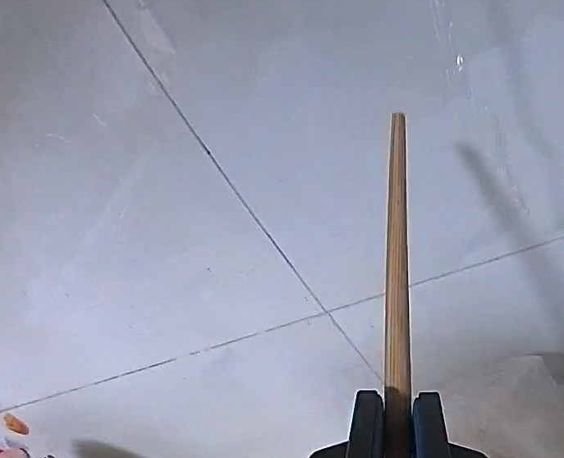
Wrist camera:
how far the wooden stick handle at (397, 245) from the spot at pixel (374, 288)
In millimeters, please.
113 mm
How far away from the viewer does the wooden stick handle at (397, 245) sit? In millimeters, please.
150 mm
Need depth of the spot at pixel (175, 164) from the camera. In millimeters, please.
236 mm
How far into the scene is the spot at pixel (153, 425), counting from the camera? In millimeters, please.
402 mm
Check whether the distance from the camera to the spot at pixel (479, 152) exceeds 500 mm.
no
